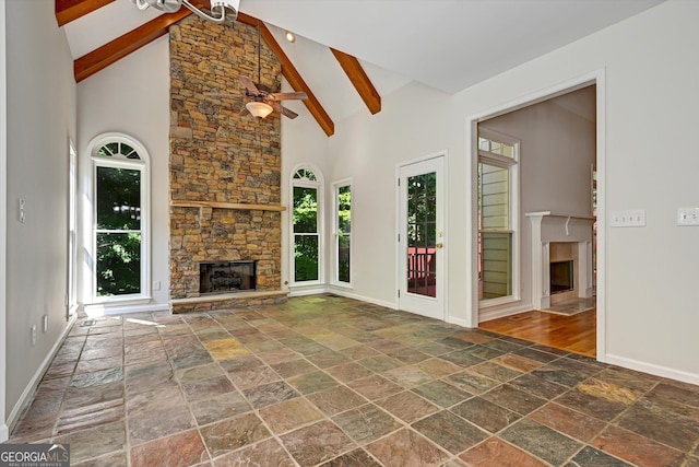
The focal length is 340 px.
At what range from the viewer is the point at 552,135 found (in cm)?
525

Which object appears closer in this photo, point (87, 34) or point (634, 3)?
point (634, 3)

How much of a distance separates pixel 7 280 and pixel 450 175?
4027 mm

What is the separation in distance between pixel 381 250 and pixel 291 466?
13.0 ft

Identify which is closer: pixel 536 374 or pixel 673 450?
pixel 673 450

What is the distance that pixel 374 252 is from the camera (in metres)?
5.55

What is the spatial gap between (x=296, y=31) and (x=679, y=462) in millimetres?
3787

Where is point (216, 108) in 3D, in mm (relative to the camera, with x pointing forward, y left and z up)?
(5477, 2122, 1991)

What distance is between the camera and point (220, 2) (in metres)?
2.51

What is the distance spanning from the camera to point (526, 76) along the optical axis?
3.39 metres

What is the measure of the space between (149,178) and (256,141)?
175cm

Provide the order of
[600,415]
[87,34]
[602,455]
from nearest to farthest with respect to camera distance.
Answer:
[602,455]
[600,415]
[87,34]

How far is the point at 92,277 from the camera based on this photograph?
186 inches

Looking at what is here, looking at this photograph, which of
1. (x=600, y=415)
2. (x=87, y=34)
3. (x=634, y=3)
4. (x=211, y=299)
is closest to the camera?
(x=600, y=415)

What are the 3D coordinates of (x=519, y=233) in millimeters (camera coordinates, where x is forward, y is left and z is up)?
(4762, -2361, 0)

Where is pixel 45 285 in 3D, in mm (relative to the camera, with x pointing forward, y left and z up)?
(2773, 2463, -425)

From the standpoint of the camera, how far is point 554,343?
3387 mm

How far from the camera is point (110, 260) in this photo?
4.90 meters

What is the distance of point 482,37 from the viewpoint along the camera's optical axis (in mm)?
2988

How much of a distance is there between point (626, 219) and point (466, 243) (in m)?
1.56

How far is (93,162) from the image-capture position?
4758mm

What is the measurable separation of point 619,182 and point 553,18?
55.6 inches

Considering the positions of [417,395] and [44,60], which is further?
[44,60]
